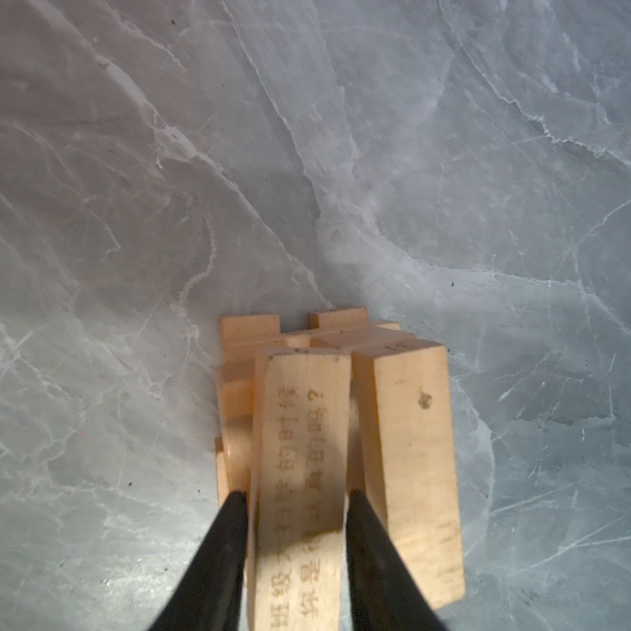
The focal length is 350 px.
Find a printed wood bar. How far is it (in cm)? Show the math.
Pixel: (301, 377)
Endpoints: (251, 488), (344, 492)
Apparent size = √((344 − 251)² + (492 − 488)²) = 93 px
Real size ≈ 2.4 cm
Distance from the camera = focal length × real size / apparent size = 350 × 2.4 / 93 = 9.0 cm
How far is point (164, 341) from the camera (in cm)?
15.4
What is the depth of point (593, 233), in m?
0.219
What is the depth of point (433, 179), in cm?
18.7
